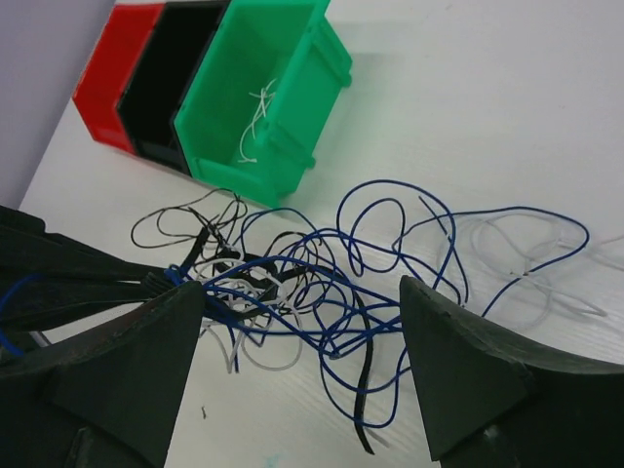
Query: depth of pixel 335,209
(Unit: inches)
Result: Approx. 13.6in.
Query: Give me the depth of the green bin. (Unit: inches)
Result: Approx. 12.3in.
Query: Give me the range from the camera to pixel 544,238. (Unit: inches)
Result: Approx. 10.1in.
